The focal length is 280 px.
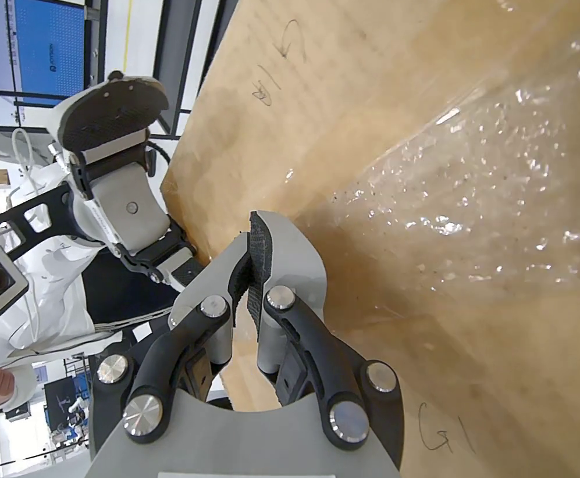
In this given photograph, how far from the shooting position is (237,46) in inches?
4.86

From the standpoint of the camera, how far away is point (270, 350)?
89 millimetres

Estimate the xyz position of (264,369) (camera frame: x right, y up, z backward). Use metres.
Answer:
(-0.009, -0.044, -0.095)

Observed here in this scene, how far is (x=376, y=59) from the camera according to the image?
8.4 cm

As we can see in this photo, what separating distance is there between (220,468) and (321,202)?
8.9cm

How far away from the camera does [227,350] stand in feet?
0.292

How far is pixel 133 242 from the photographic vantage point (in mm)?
177

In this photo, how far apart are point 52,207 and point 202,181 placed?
0.120 m

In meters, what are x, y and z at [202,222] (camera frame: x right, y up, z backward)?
(-0.061, 0.011, -0.184)

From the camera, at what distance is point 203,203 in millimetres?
178

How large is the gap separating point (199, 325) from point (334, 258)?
62 millimetres

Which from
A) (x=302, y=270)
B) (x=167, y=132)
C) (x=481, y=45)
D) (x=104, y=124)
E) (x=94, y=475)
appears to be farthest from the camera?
(x=167, y=132)

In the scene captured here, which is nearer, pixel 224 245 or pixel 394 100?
pixel 394 100

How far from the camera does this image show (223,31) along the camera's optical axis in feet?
3.890

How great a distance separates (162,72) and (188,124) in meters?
1.346

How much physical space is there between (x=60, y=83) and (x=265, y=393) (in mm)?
3925

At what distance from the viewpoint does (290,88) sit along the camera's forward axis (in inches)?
4.24

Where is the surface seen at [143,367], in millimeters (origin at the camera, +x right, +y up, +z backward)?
(-35, -31, -63)

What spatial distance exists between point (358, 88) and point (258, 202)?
0.071m

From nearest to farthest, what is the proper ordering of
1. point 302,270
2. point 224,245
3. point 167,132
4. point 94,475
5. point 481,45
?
point 94,475 < point 481,45 < point 302,270 < point 224,245 < point 167,132

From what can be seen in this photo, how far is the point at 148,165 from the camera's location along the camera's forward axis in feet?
0.651

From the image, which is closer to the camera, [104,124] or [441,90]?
[441,90]

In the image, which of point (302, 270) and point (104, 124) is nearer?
point (302, 270)
